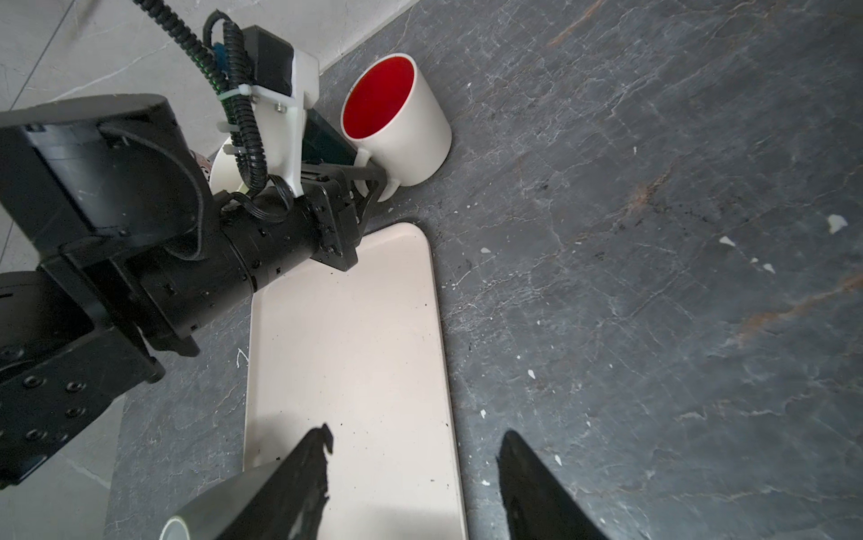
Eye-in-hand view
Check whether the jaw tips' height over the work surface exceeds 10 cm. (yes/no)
yes
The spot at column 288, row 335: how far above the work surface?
roughly 0.0 cm
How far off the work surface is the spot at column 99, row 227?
roughly 22.3 cm
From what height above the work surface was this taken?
roughly 26.5 cm
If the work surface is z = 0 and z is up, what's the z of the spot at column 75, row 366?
roughly 21.6 cm
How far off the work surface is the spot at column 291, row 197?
roughly 14.0 cm
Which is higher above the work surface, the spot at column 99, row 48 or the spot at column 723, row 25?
the spot at column 99, row 48
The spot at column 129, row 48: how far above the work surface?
roughly 16.1 cm
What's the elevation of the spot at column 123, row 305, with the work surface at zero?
roughly 20.2 cm
